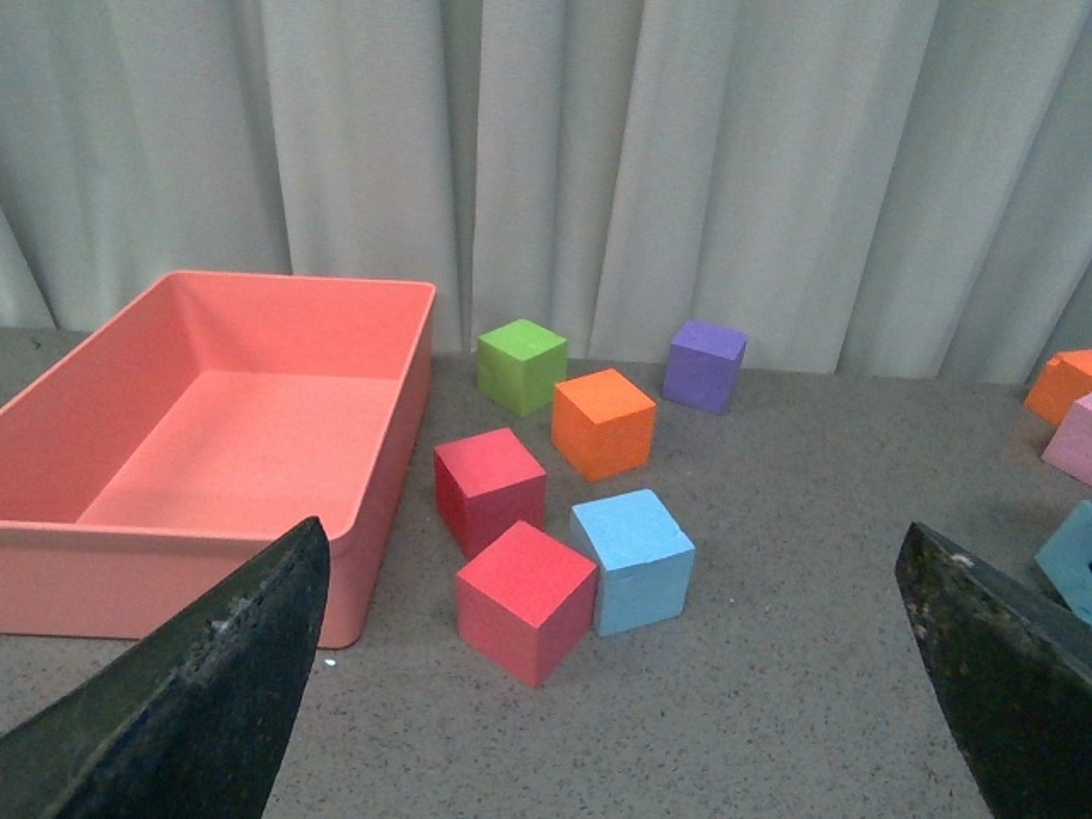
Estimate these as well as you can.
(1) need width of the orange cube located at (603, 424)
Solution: ~9.3 centimetres
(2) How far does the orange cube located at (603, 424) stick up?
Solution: ~6.2 centimetres
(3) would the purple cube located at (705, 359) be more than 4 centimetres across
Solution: yes
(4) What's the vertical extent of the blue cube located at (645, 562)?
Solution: ~6.2 centimetres
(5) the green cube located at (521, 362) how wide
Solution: ~8.2 centimetres
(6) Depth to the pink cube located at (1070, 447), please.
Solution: ~59.7 centimetres
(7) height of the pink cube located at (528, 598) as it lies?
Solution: ~5.9 centimetres
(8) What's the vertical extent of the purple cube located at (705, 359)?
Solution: ~6.4 centimetres
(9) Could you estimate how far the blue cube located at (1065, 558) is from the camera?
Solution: ~47.3 centimetres
